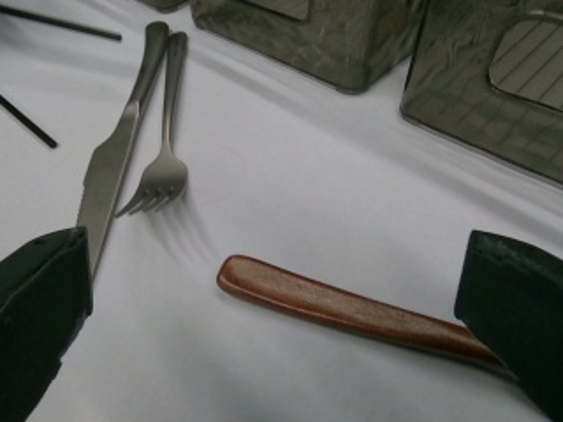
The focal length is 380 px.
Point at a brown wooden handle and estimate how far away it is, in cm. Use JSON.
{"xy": [340, 308], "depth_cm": 13.1}
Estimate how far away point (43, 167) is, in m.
0.204
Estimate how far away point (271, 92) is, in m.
0.222
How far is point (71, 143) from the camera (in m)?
0.214
